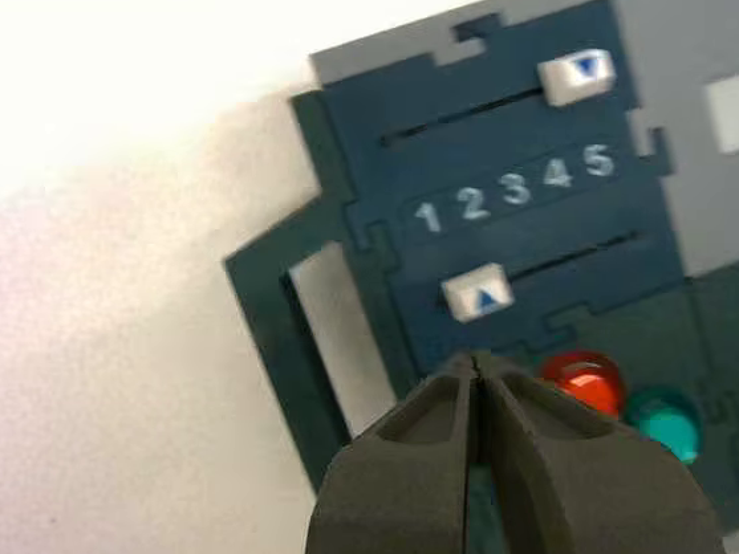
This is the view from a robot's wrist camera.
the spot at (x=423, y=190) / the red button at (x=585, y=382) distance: 0.08 m
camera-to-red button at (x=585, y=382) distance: 0.18 m
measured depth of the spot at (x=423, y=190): 0.18 m
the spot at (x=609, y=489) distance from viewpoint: 0.07 m
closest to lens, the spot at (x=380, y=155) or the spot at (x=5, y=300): the spot at (x=380, y=155)
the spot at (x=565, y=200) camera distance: 0.18 m
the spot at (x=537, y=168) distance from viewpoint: 0.18 m
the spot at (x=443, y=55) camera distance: 0.18 m
